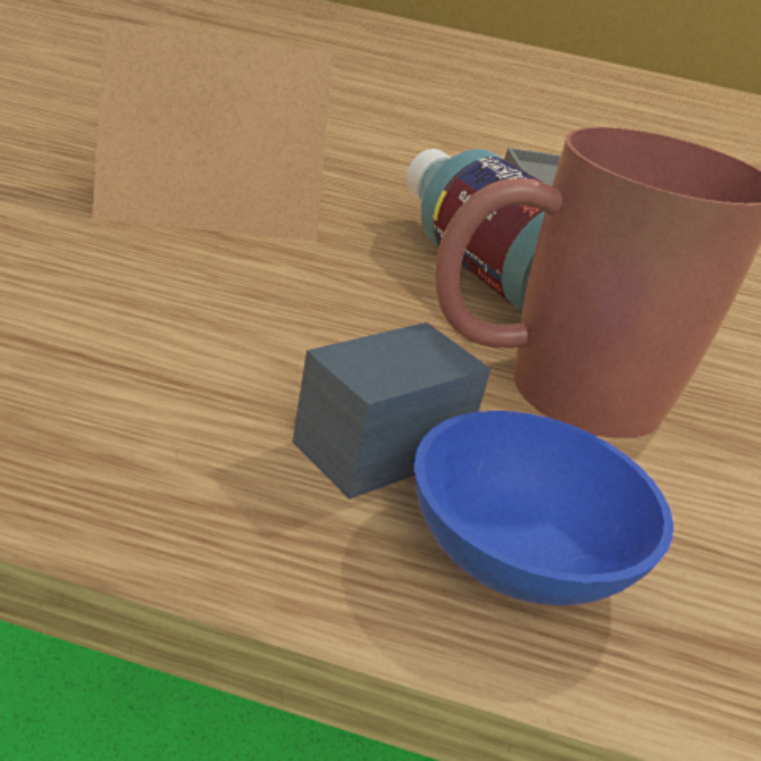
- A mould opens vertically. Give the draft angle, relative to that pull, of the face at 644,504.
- 16°.
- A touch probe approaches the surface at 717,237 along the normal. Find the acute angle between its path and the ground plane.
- 0°.
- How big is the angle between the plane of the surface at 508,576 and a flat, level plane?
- 73°.
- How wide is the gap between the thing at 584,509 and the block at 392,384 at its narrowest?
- 6 mm.
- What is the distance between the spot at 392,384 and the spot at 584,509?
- 80 mm.
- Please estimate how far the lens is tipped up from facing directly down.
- 58°.
